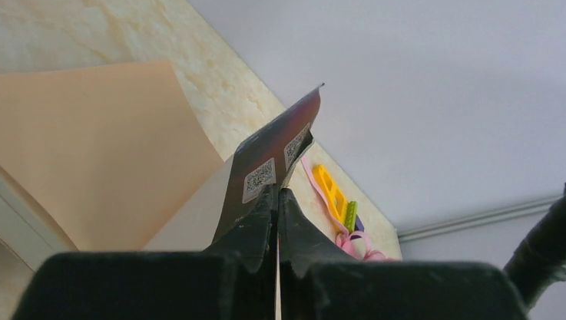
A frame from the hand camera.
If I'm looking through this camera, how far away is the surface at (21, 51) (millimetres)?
Approximately 245 mm
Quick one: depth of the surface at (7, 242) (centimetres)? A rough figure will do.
Approximately 20 cm
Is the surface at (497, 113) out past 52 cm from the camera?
Yep
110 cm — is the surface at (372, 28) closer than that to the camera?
Yep
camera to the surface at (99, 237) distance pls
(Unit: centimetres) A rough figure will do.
Approximately 23 cm
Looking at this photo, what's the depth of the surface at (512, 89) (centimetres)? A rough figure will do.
Approximately 61 cm
